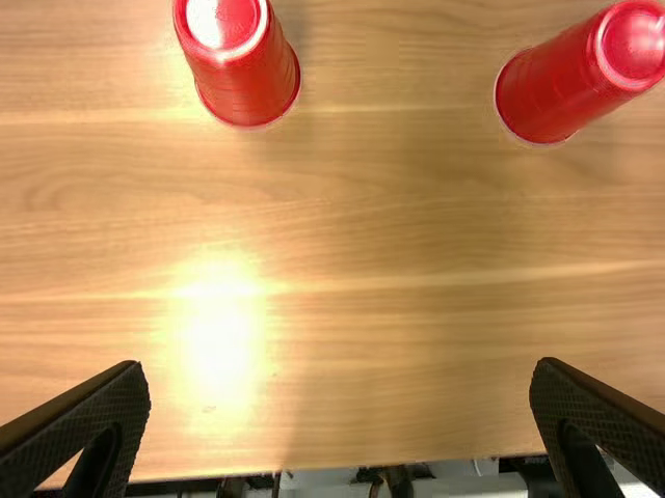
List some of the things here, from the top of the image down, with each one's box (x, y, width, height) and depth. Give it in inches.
- red plastic cup: [495, 0, 170, 144]; 12.6 in
- red plastic cup: [174, 0, 126, 127]; 10.3 in

